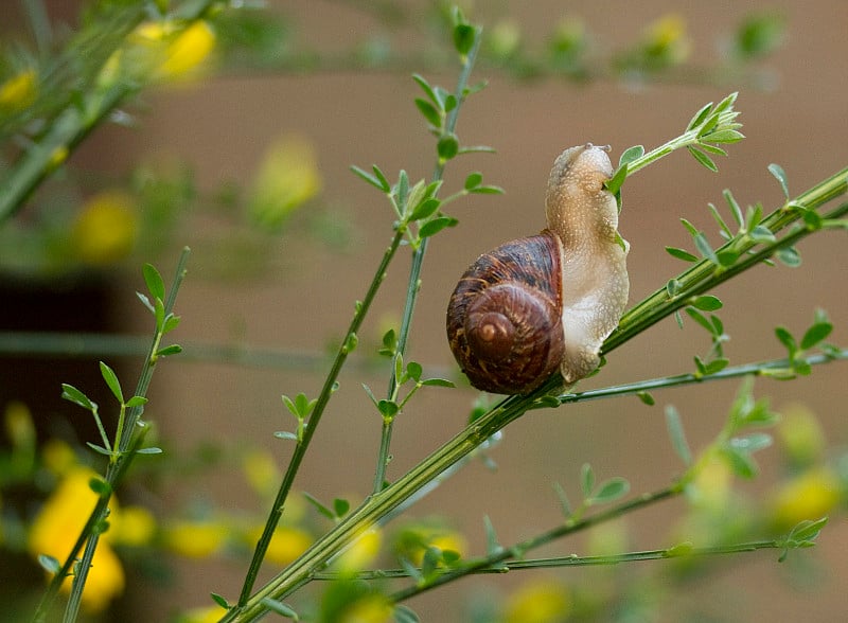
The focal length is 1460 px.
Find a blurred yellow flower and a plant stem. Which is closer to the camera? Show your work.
Blurred yellow flower: pixel (67, 532), depth ≈ 35.0 cm
Plant stem: pixel (420, 263), depth ≈ 24.8 cm
Depths: 24.8 < 35.0
Answer: plant stem
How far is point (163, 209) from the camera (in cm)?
43.3
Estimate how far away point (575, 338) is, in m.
0.257
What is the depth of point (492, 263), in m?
0.261
